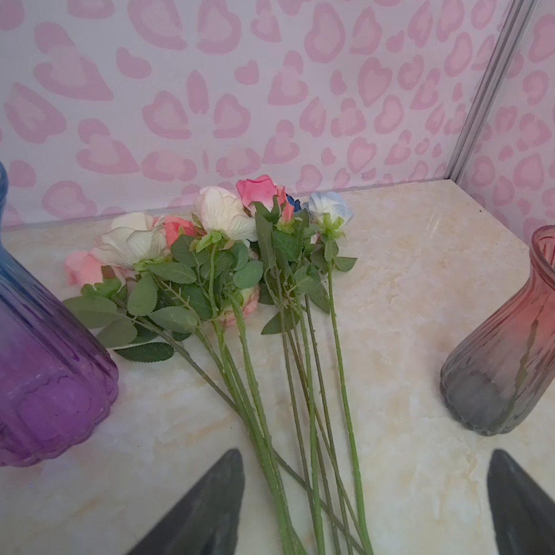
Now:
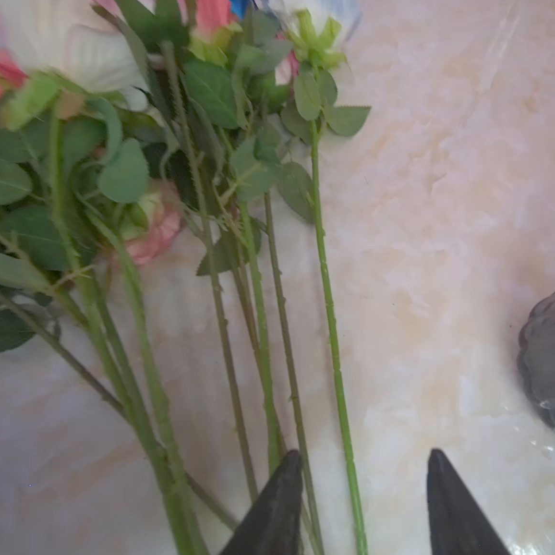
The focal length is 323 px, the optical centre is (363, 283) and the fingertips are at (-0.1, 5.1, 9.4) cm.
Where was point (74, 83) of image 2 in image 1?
[227, 235]
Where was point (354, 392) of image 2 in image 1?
[351, 399]
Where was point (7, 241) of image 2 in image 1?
[184, 301]
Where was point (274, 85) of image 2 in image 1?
[309, 243]
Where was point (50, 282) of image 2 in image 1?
[197, 324]
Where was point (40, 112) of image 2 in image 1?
[207, 246]
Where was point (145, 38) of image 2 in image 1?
[262, 220]
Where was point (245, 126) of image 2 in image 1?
[297, 261]
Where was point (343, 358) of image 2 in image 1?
[346, 381]
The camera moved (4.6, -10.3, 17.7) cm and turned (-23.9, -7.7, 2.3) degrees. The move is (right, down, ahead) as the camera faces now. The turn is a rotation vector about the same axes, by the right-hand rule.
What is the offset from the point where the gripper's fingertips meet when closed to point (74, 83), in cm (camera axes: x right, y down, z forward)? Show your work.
In image 1: (227, 235)
Lens distortion: small
Without the rotation = (227, 235) rotated by (23.9, 7.7, -2.3) degrees = (254, 91)
Shift in x = 254 - 74 = 180 px
Pixels from centre = 254 - 363 = -109 px
Depth = (focal length * move right - pixels from centre * move ahead) / shift = (323 * 4.6 - (-109) * 17.7) / 180 = (1485.8 - (-1929.3)) / 180 = 3415.1 / 180 = 19.0 cm
Right of the camera: about -17.0 cm
Down from the camera: about -11.0 cm
Offset = (right, down, depth) - fingertips = (-17.0, -11.0, 19.0) - (-0.1, 5.1, 9.4) = (-16.9, -16.1, 9.6) cm
Between the fingers? no
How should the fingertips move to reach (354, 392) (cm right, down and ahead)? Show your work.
In image 1: (351, 399)
Lens distortion: small
Without the rotation = (351, 399) rotated by (23.9, 7.7, -2.3) degrees = (396, 259)
Shift in y = 259 - 392 = -133 px
Pixels from centre = 259 - 283 = -24 px
Depth = (focal length * move down - pixels from centre * move ahead) / shift = (323 * (-10.3) - (-24) * 17.7) / (-133) = (-3326.9 - (-424.8)) / (-133) = -2902.1 / (-133) = 21.8 cm
Right of the camera: about -0.6 cm
Down from the camera: about 6.9 cm
Offset = (right, down, depth) - fingertips = (-0.6, 6.9, 21.8) - (-0.1, 5.1, 9.4) = (-0.5, 1.8, 12.4) cm
Between the fingers? no
